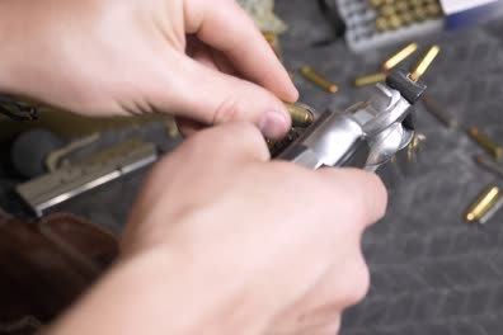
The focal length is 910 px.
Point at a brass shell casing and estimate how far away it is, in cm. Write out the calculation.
Pixel: (483, 203)
Edge pixels: (466, 220), (498, 188)
Apparent size = √((498 − 466)² + (220 − 188)²) = 45 px
Real size ≈ 2.8 cm
Depth = focal length × real size ÷ apparent size = 910 × 2.8 ÷ 45 = 56.6 cm
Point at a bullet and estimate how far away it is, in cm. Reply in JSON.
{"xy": [497, 169], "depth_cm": 59.1}
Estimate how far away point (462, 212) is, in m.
0.580
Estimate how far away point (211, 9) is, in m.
0.441
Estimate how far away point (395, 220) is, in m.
0.586
